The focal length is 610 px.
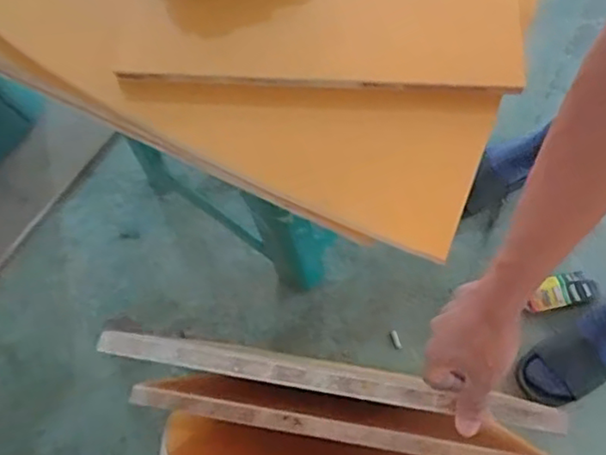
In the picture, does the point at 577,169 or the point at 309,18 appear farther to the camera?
the point at 309,18

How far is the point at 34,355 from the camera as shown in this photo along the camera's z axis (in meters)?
1.16

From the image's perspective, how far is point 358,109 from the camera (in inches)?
25.71

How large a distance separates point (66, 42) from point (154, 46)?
9.8 centimetres

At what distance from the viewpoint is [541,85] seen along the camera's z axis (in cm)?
120.2

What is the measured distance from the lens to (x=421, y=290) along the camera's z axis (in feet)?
3.67

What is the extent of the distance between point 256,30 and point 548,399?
0.79m

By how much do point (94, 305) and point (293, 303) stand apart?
1.135ft

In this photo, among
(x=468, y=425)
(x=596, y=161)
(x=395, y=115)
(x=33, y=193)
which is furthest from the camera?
(x=33, y=193)

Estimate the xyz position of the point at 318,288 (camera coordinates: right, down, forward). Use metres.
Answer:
(0.034, 0.103, 1.124)

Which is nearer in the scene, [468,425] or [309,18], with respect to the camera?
[468,425]

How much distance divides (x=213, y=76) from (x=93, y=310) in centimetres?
64.5

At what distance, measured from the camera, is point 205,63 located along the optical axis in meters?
0.66

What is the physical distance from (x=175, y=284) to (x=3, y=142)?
383mm

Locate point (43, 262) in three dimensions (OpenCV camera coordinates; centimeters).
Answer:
(-45.3, 5.2, 121.7)

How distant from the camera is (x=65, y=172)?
1251 mm

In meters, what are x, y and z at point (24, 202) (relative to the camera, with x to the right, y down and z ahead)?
(-0.501, -0.056, 1.240)

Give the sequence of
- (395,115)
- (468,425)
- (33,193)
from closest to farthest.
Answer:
(468,425) < (395,115) < (33,193)

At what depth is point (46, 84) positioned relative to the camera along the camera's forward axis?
0.73 meters

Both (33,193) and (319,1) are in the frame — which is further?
(33,193)

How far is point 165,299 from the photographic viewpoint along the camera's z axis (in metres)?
1.15

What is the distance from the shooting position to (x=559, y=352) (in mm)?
1011

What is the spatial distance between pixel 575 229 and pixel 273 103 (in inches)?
13.91
